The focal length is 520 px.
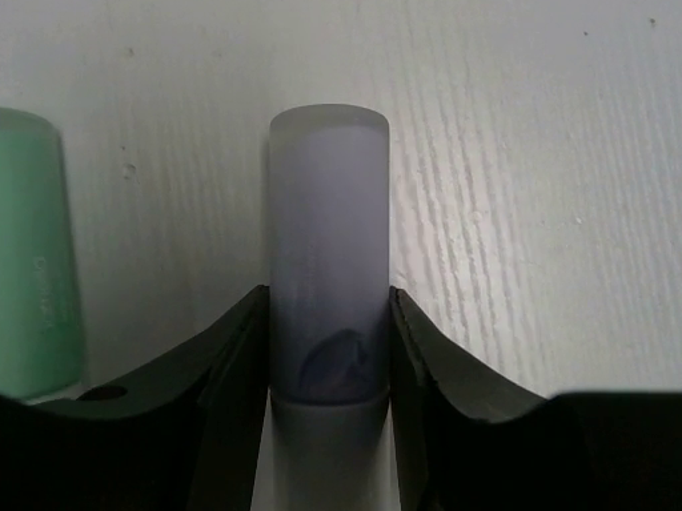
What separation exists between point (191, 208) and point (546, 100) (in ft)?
0.355

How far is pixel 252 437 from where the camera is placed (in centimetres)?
11.6

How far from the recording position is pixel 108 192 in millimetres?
149

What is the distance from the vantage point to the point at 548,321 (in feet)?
0.498

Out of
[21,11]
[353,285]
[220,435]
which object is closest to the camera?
[220,435]

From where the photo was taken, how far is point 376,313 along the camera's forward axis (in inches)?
4.97

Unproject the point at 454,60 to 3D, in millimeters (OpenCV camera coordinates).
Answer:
(33, -57, 150)

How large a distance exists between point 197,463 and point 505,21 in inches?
5.56

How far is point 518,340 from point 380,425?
5.1 centimetres

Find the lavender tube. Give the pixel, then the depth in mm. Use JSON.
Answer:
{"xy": [329, 209], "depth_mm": 122}

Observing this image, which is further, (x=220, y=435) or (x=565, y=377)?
(x=565, y=377)

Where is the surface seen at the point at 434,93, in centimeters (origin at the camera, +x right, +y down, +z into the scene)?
(2.7, -4.7, 15.0)

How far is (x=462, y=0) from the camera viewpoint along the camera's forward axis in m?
0.149

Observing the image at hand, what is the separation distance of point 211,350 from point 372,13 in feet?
0.350

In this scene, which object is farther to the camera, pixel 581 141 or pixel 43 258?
pixel 581 141

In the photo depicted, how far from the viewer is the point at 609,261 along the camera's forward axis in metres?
0.152

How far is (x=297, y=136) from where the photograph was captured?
0.124m

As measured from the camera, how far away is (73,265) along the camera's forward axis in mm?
148
